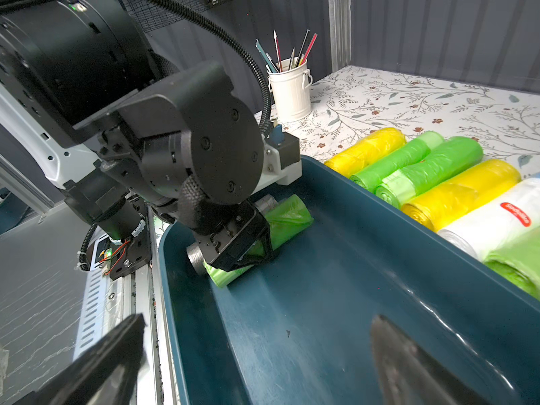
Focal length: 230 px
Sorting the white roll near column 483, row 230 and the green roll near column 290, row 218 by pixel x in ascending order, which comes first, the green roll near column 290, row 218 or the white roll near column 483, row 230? the green roll
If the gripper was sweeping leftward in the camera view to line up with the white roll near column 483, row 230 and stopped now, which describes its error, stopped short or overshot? overshot
